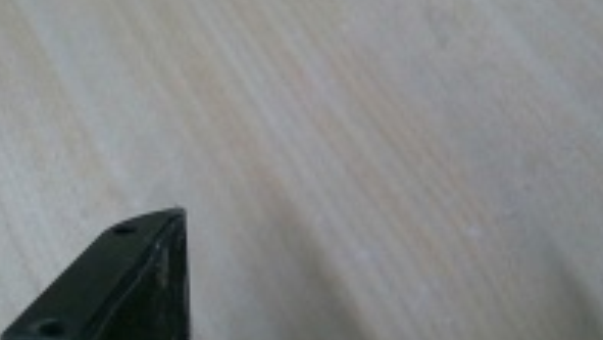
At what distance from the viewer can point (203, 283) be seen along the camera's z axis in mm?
127

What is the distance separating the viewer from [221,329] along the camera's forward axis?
0.404 ft

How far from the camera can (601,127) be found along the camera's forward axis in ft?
0.40

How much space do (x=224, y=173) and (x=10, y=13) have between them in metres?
0.06

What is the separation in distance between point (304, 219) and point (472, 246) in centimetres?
3.2

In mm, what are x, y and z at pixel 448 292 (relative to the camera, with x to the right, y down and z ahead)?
(27, 22, 118)

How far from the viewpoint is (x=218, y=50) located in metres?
0.14

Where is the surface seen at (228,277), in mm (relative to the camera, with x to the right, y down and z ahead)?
(-14, 20, 126)

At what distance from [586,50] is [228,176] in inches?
2.93

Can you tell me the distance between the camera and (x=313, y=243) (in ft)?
0.41

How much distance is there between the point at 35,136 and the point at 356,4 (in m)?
0.07

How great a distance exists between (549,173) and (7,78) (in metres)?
0.11

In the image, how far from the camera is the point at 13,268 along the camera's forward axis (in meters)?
0.13

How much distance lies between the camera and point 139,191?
0.13 m

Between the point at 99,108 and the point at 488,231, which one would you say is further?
the point at 99,108

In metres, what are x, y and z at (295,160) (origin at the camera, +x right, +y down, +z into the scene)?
(-0.001, -0.002, 0.131)

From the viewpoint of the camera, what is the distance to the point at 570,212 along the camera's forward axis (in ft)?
0.39

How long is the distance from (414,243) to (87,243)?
0.06 meters

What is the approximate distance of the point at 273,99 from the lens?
136 mm
